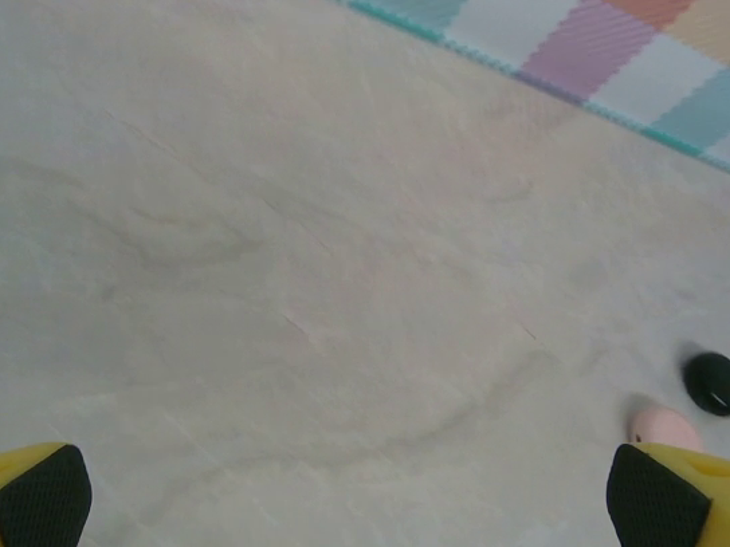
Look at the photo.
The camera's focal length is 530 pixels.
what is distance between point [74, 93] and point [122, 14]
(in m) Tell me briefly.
The distance is about 0.075 m.
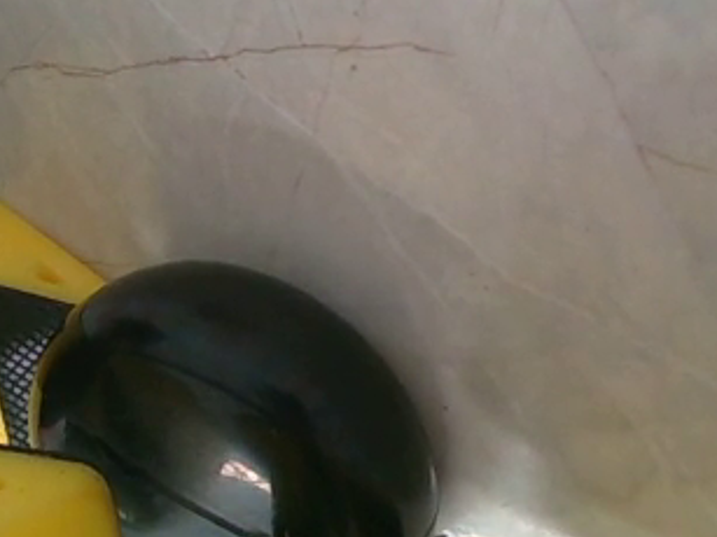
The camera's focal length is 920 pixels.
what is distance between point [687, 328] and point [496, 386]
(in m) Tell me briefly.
The distance is about 0.022 m.
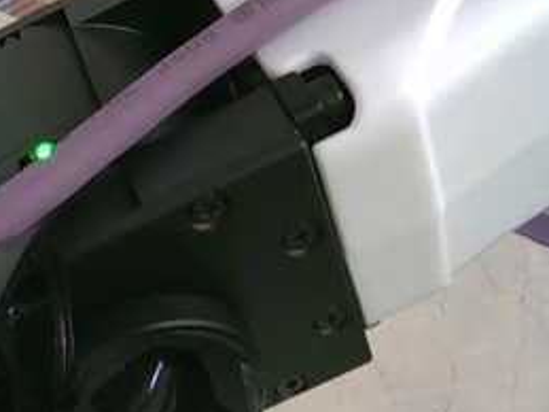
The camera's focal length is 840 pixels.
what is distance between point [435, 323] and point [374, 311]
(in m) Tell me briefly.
The distance is about 0.438 m.
